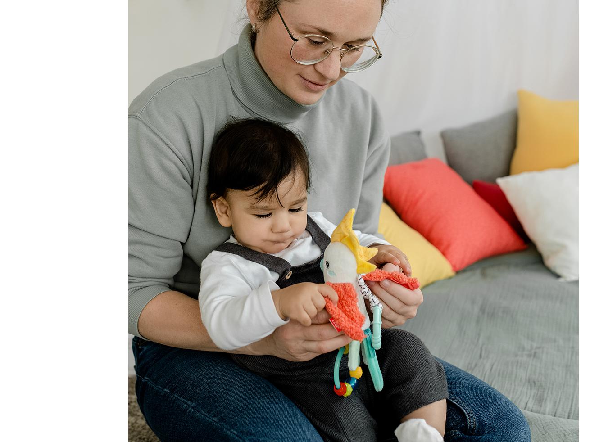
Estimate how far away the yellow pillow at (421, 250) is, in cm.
205.3
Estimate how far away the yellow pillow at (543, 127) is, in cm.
243.2
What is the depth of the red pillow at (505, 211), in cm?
238.7
